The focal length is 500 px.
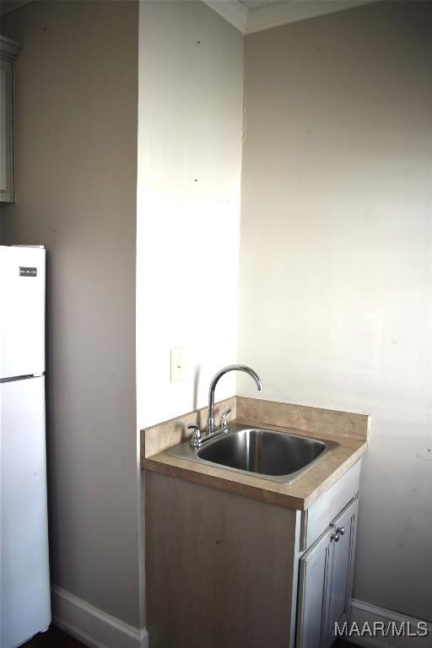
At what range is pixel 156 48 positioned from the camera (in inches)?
70.0

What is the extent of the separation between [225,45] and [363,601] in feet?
7.90

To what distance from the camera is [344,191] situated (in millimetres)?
2066

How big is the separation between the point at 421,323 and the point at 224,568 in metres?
1.14

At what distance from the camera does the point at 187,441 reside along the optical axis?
2.01 meters

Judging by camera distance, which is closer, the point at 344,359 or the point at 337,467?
the point at 337,467

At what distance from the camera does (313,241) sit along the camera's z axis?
215 cm

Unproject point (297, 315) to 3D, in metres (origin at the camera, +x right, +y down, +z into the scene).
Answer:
(0.36, -0.04, 2.20)

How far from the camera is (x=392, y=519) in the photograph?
2016mm

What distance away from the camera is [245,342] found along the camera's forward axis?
235 cm

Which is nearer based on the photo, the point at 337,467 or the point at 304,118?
the point at 337,467

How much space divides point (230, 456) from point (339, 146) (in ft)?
4.49

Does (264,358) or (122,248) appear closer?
(122,248)

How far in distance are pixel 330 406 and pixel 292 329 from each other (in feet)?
1.20

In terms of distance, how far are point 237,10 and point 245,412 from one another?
5.78ft

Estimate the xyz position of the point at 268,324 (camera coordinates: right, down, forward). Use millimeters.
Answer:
(239, 2, 2273)

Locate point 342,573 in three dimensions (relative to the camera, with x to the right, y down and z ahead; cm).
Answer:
(49, 96, 194)

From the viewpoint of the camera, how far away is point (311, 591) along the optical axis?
1629mm

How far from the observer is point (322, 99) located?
82.5 inches

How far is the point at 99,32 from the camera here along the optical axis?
181 centimetres

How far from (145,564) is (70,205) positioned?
1392 millimetres
